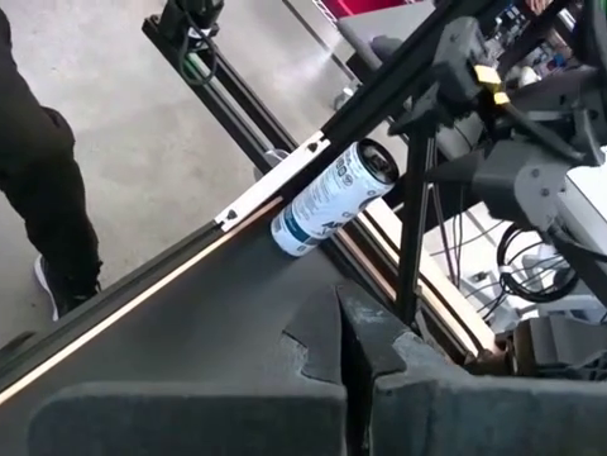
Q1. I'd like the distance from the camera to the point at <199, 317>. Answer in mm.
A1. approximately 381 mm

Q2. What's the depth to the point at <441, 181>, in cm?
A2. approximately 38.7 cm

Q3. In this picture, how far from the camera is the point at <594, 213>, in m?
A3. approximately 0.769 m

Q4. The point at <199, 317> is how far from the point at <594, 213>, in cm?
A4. approximately 74.5 cm

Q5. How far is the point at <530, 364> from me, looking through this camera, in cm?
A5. approximately 46.4 cm

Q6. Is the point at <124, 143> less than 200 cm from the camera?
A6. yes

